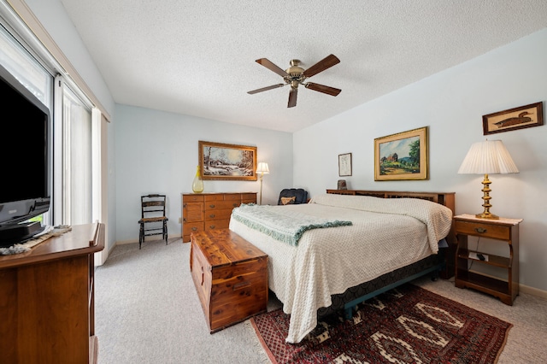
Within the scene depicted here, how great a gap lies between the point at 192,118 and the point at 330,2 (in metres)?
3.45

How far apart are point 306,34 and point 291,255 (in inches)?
81.3

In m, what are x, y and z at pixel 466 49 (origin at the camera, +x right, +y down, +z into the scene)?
(2.12, -1.45, 2.23)

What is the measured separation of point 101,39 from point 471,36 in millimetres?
3716

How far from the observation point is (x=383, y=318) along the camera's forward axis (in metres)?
1.65

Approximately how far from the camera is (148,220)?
354 centimetres

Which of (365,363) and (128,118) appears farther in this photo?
(128,118)

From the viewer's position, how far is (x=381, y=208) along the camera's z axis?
249 cm

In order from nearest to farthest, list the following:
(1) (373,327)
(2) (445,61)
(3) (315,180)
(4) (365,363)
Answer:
(4) (365,363)
(1) (373,327)
(2) (445,61)
(3) (315,180)

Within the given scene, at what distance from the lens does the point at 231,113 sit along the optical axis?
4.11 meters

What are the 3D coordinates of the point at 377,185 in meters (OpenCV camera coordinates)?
(1.79, 0.07, 3.49)

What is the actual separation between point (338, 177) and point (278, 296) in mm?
3056

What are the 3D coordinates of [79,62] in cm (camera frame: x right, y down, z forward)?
(-193, -119, 202)

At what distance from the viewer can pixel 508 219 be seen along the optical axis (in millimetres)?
2074

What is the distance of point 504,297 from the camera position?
1856 mm

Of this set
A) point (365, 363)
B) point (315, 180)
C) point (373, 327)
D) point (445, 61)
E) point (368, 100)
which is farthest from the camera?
point (315, 180)

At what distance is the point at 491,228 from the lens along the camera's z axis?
196cm

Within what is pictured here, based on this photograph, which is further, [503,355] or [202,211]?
[202,211]

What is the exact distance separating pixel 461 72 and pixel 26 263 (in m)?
3.95

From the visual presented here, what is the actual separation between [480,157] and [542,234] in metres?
0.93

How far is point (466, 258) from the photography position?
214cm

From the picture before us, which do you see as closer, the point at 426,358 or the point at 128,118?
the point at 426,358

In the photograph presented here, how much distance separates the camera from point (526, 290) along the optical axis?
205 cm
